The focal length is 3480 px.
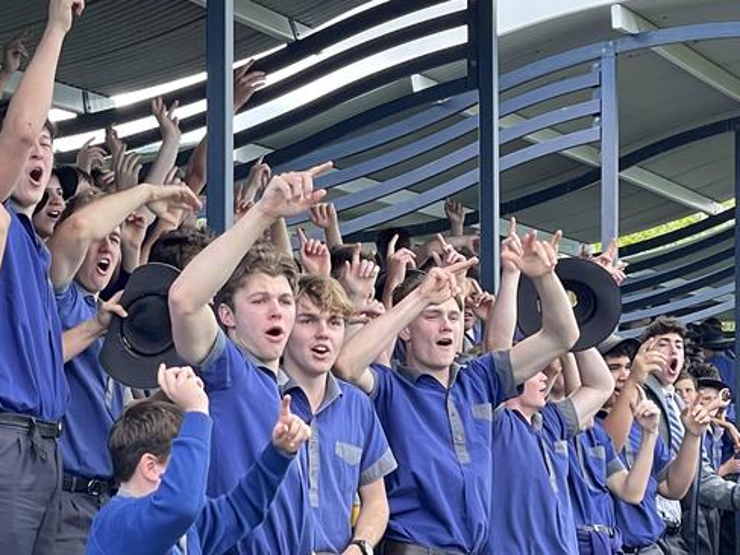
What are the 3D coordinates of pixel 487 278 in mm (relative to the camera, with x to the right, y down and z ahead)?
(603, 4, 17827)

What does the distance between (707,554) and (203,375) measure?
11753 mm

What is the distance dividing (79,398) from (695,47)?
1231 cm

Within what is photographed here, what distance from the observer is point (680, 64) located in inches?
937

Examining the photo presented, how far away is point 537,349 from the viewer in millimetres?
14148

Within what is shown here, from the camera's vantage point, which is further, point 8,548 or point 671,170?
point 671,170

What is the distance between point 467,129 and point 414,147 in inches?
17.8

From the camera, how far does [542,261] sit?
13874 millimetres

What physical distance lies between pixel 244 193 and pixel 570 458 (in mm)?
2066

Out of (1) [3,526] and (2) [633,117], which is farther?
(2) [633,117]

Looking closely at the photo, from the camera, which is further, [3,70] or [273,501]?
[3,70]

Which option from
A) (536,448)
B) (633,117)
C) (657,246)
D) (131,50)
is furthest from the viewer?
(657,246)

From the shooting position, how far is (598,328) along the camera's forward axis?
1490 cm

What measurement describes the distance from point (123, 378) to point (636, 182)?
731 inches

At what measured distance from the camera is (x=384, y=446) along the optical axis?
1300 centimetres

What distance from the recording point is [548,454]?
15.5 metres

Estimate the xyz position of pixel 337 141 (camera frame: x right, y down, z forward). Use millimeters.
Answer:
(-219, -914, 23407)

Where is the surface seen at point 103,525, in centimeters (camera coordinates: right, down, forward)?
(-73, 68, 949)

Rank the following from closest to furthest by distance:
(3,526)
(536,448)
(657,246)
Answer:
1. (3,526)
2. (536,448)
3. (657,246)

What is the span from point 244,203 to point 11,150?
4768 millimetres

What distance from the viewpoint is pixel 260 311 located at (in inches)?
456

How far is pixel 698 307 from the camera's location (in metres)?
38.4

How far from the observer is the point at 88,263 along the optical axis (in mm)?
12587
